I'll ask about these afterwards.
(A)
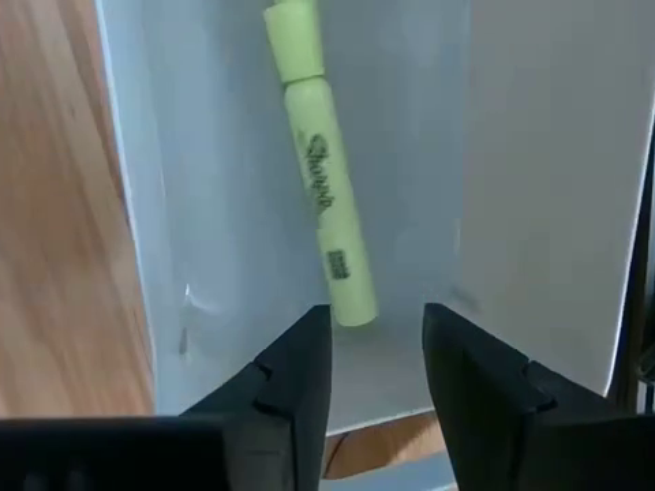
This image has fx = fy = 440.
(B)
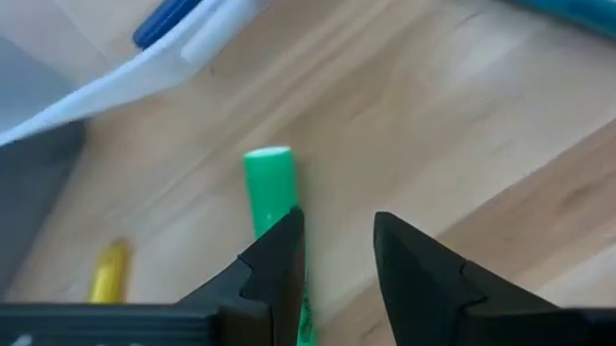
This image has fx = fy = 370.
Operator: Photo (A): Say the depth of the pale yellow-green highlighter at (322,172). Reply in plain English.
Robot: The distance between the camera and the pale yellow-green highlighter at (322,172) comes out to 15.6 centimetres.
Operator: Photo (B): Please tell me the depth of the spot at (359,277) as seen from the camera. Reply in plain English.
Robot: Along the camera's viewing axis, the spot at (359,277) is 15.3 centimetres out.
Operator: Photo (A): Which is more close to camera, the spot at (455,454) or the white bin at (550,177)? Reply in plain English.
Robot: Of the spot at (455,454) and the white bin at (550,177), the camera is closer to the spot at (455,454).
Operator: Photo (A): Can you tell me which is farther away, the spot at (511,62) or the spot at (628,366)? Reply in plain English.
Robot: Given the spot at (511,62) and the spot at (628,366), the farther one from the lens is the spot at (628,366).
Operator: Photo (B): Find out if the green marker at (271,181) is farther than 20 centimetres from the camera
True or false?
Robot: False
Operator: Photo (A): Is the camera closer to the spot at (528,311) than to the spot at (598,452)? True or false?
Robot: False
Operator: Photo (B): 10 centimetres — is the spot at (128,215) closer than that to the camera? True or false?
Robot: False
